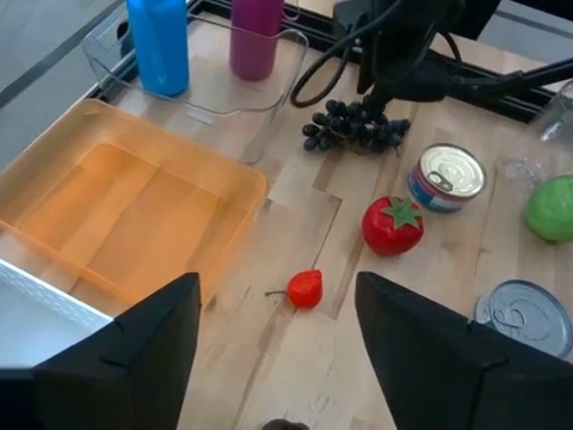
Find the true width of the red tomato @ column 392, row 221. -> 64 millimeters
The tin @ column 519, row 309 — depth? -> 402 millimeters
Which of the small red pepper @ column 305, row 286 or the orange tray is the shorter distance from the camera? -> the small red pepper
